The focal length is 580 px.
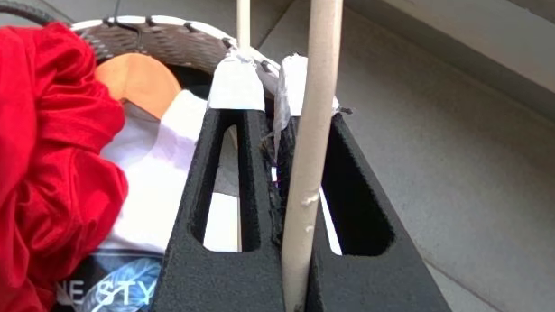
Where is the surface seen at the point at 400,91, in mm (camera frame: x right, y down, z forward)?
(164, -89, 808)

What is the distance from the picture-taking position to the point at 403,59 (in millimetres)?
814

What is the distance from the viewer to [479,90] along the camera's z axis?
0.790 meters

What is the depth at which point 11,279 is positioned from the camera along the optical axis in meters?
0.384

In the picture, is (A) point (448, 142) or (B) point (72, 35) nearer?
(B) point (72, 35)

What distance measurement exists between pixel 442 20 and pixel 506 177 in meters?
0.217

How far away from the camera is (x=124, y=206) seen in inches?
17.59

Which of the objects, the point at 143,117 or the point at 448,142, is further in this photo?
the point at 448,142

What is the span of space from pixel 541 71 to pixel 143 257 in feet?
1.588

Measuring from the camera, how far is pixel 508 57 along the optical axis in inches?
27.14

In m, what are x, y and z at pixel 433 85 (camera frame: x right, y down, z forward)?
(0.207, -0.096, 0.801)

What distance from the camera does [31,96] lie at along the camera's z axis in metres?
0.389

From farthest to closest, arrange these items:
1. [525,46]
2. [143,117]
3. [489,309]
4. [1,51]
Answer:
[489,309], [525,46], [143,117], [1,51]

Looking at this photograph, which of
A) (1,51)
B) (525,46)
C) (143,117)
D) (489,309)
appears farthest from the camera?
(489,309)

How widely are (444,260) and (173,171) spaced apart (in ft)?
1.402

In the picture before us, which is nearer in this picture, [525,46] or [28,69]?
[28,69]

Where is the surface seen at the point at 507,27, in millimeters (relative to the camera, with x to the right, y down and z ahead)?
(237, -135, 622)

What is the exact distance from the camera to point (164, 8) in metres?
0.876

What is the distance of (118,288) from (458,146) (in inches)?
19.88

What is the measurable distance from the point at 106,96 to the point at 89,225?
0.101 meters

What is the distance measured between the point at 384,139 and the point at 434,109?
7.5 centimetres

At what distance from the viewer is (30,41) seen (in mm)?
417

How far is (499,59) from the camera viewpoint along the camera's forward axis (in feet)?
2.321
